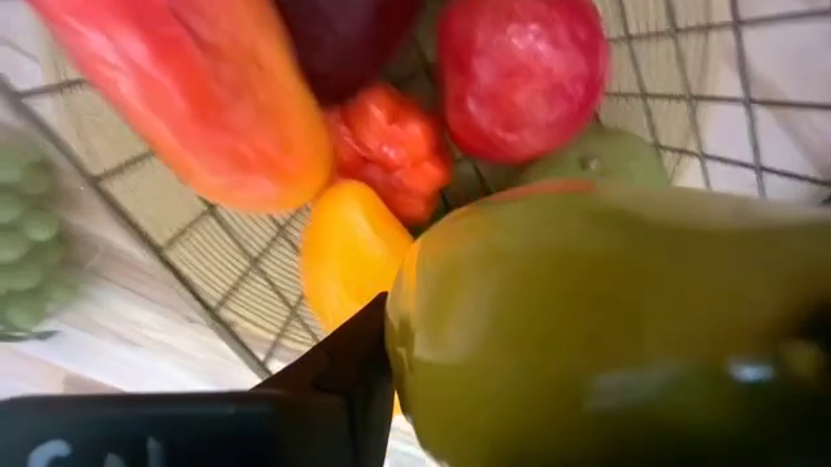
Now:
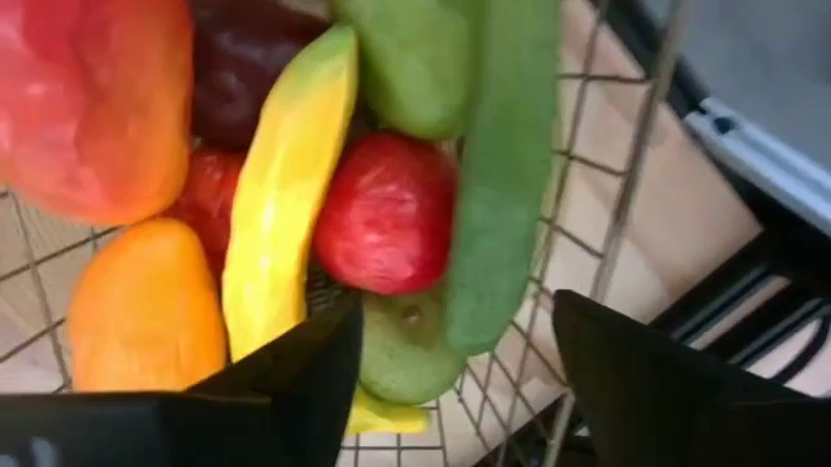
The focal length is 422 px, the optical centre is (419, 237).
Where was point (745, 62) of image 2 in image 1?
out of view
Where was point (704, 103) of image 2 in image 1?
out of view
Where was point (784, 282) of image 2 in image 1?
out of view
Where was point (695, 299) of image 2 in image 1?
out of view
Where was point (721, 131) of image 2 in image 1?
out of view
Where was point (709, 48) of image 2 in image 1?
out of view
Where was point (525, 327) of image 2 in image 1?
hidden
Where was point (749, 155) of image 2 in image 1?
out of view
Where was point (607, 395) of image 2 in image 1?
on the gripper
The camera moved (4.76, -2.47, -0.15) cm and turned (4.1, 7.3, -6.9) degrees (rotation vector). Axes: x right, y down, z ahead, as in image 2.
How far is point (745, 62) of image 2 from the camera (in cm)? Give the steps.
Same point in image 1: out of view, so can't triangulate
Depth ~ 24.5 cm
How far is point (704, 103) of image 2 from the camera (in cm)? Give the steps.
Same point in image 1: out of view, so can't triangulate
Depth ~ 25.2 cm
